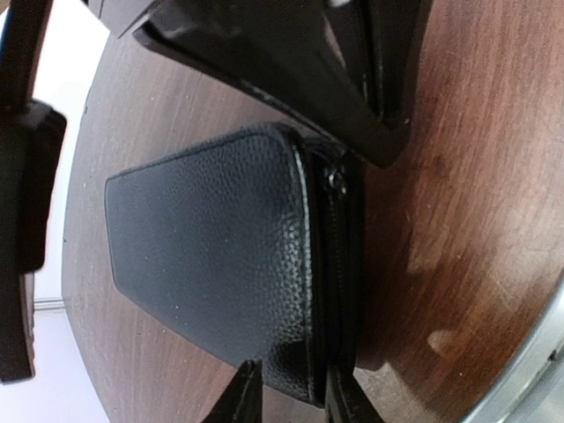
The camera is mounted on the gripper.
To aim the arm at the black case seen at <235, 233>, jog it 21 millimetres to the left and 39 millimetres up.
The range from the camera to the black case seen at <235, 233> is 105 millimetres.
